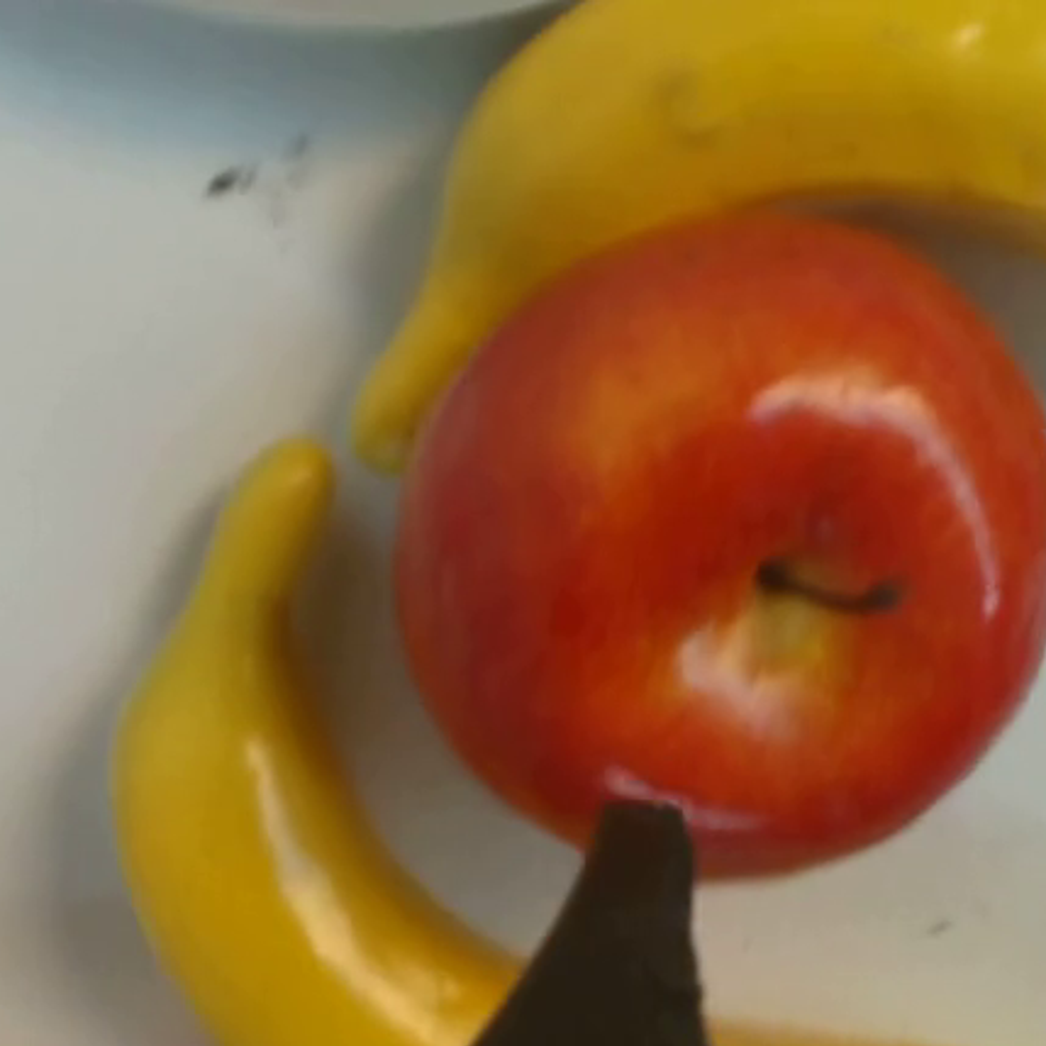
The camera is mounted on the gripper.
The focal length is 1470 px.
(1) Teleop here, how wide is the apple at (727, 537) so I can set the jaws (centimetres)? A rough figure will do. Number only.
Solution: 7
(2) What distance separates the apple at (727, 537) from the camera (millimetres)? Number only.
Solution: 151
